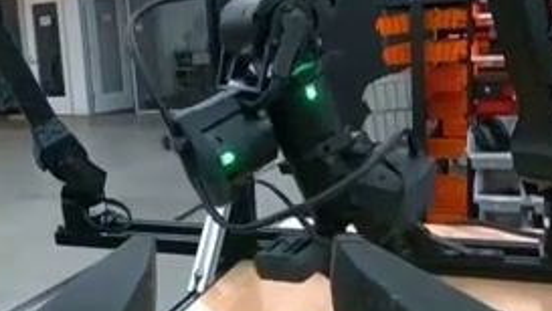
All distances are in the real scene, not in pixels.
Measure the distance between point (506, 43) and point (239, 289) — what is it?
364 mm

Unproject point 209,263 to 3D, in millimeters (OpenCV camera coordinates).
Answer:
(-77, 122, 733)

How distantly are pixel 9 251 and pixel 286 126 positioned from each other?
349.4cm

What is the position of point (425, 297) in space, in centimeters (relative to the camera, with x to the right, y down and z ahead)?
(1.8, 1.7, 8.3)

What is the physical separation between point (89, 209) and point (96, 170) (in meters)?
0.056

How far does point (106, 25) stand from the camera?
18.319ft

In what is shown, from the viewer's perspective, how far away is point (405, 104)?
2.859m

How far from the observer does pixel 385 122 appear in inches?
114.96

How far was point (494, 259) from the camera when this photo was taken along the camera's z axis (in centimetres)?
72.2

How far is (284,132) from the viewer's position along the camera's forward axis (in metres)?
0.508

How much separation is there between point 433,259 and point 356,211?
10.13 inches

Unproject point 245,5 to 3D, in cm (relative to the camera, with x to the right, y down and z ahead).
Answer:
(-2.4, -11.1, 48.0)

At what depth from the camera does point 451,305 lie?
0.265 ft

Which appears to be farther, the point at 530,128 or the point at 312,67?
the point at 530,128

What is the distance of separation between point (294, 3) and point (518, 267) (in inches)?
15.75

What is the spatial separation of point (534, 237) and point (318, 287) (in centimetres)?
25.8

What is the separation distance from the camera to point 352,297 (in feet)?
0.318

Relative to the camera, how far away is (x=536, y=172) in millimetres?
686

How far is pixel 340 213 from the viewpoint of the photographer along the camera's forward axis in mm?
520
